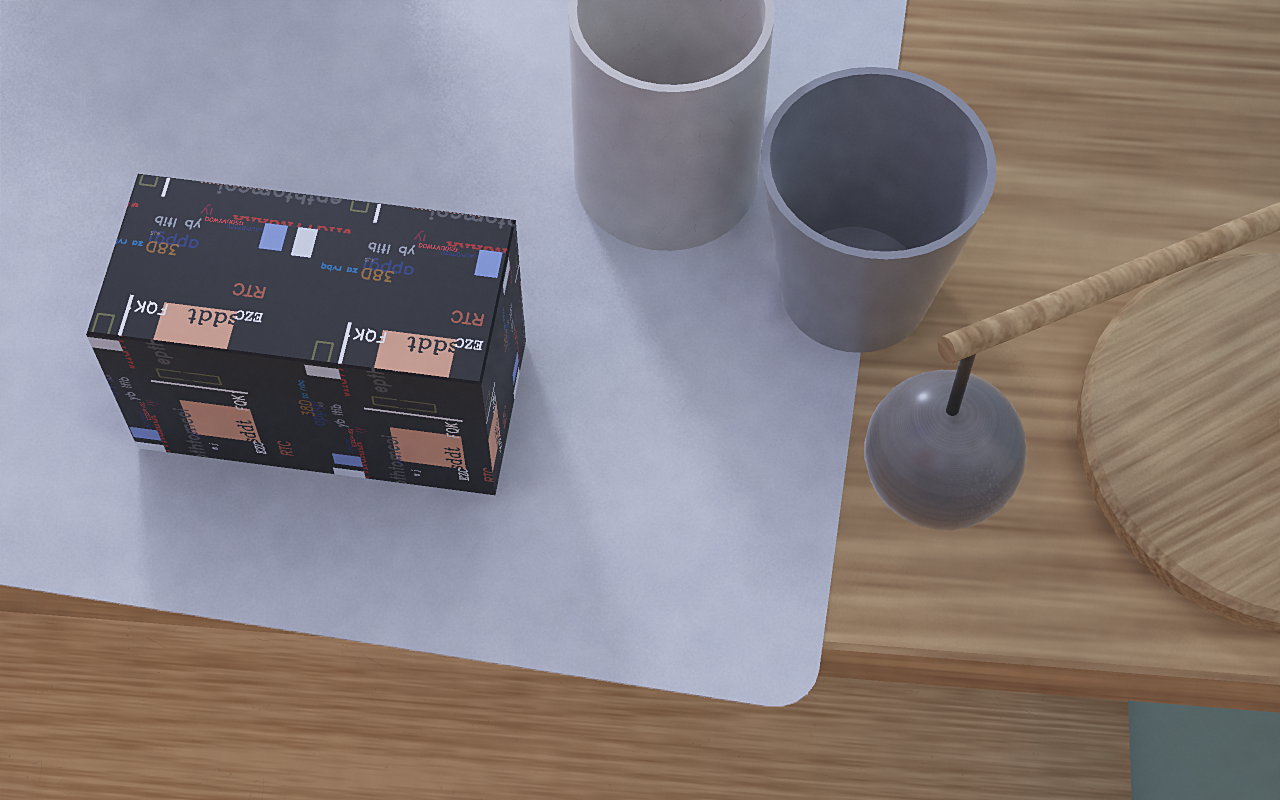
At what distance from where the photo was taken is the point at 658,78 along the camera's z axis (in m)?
0.78

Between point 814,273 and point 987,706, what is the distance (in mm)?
921

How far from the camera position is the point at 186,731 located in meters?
1.53

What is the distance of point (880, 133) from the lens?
0.72 metres

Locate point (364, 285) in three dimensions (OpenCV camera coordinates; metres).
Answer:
(-0.089, -0.037, 0.655)

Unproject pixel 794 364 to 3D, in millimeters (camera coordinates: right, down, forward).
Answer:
(56, -13, 734)

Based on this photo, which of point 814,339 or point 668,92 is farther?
point 814,339

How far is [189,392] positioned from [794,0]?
0.990ft

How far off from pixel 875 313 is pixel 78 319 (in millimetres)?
290

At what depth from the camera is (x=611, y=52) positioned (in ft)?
2.46

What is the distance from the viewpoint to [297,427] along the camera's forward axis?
68.2 cm

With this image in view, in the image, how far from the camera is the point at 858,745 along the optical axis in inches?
60.05

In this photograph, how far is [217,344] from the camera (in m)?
0.64

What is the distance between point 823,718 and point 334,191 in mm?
869

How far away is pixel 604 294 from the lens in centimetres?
74.8

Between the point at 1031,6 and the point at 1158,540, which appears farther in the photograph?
the point at 1031,6
